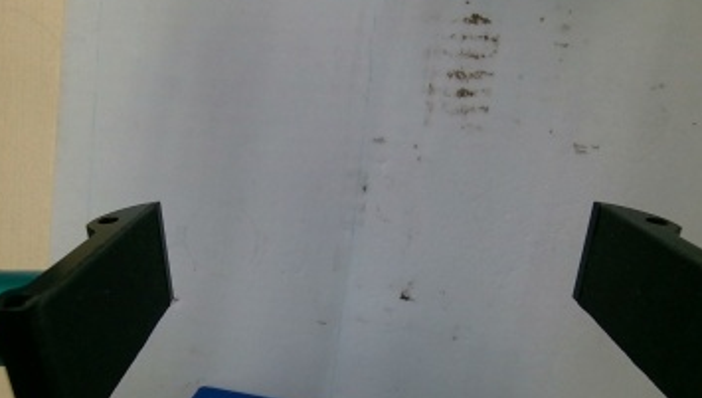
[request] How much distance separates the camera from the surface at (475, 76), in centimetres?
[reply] Roughly 27.2 cm from the viewpoint.
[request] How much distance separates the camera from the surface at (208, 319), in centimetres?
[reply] Roughly 28.3 cm from the viewpoint.
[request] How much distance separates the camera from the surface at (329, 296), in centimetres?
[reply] Roughly 28.1 cm from the viewpoint.
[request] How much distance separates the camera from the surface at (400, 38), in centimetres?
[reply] Roughly 27.2 cm from the viewpoint.
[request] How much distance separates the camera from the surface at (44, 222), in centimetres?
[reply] Roughly 29.8 cm from the viewpoint.
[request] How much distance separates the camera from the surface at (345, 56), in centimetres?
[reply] Roughly 27.3 cm from the viewpoint.
